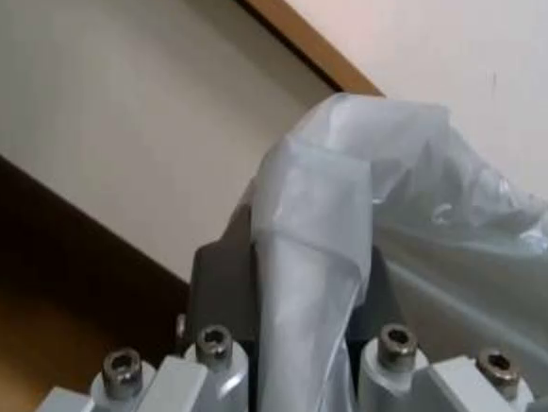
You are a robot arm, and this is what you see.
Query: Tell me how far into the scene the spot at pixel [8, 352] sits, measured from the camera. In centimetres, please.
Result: The spot at pixel [8, 352] sits about 45.7 cm away.
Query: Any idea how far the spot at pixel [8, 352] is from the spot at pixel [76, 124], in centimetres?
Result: ~28.6 cm
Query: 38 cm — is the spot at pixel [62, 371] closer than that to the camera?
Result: no
